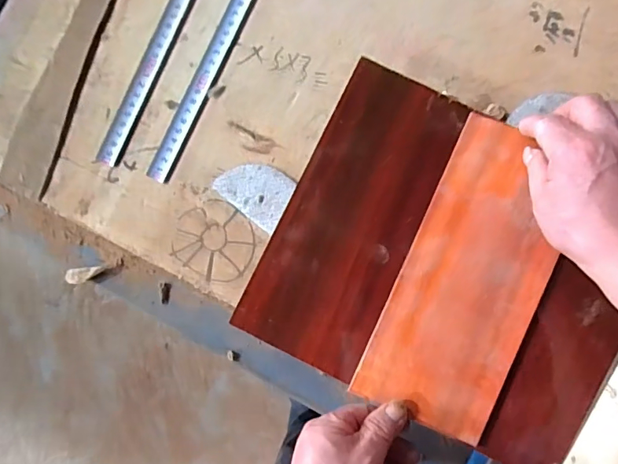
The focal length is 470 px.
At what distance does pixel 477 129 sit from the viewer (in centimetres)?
38.9

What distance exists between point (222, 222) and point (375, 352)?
0.606 feet

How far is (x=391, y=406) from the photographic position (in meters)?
0.354

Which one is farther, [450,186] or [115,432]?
[115,432]

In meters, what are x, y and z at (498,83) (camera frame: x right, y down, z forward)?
(0.171, -0.131, 0.434)

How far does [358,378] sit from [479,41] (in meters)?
0.321

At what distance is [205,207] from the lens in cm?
45.3

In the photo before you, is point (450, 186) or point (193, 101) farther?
point (193, 101)

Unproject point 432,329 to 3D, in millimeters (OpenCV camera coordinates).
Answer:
(101, 79, 370)

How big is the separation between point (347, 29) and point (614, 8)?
0.791 ft

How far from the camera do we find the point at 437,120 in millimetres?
399

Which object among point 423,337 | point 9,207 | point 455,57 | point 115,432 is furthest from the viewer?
point 115,432

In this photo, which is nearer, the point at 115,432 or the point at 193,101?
the point at 193,101

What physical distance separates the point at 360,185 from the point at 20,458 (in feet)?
4.486

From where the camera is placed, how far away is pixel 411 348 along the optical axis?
0.368m

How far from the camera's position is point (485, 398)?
356 mm

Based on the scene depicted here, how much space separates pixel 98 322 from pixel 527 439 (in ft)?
4.017

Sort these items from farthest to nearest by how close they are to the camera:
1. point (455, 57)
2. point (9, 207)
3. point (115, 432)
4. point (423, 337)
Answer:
point (115, 432) → point (9, 207) → point (455, 57) → point (423, 337)

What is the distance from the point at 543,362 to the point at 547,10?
31.5 cm

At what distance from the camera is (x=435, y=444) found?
0.422 metres

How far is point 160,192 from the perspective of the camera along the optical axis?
46.0 cm

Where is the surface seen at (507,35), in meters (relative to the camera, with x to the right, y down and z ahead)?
(0.181, -0.175, 0.441)

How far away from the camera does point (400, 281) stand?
38.0 centimetres
